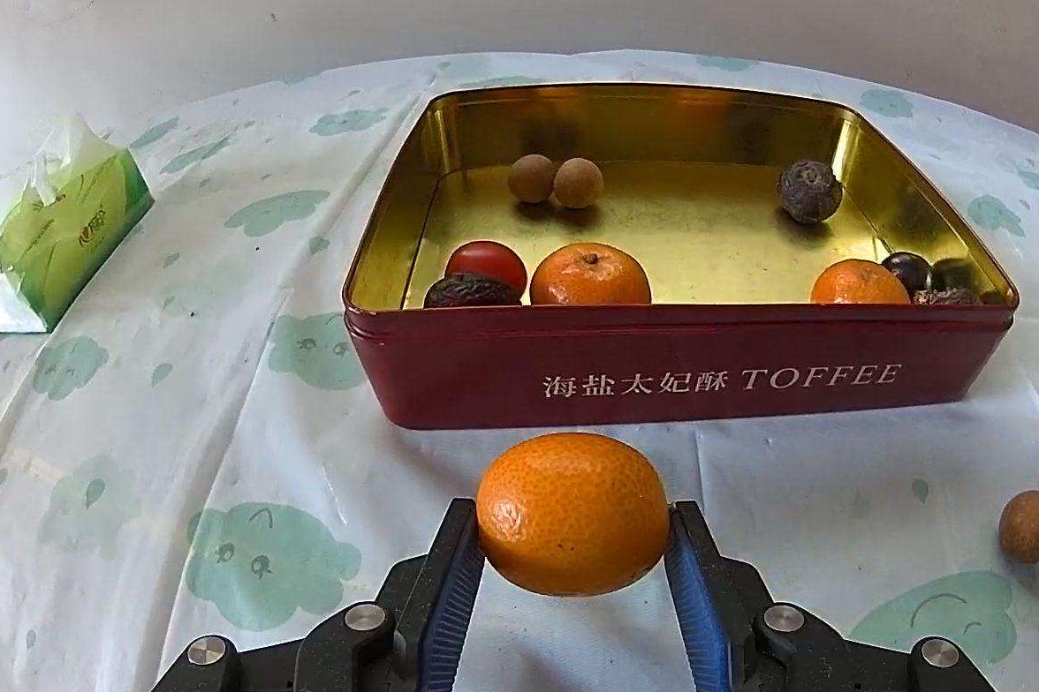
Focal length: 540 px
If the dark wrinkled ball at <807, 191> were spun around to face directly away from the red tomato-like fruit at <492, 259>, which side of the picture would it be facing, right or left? right
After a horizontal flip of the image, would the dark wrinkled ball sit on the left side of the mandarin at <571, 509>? yes
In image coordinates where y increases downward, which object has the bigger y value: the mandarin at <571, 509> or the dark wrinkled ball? the mandarin
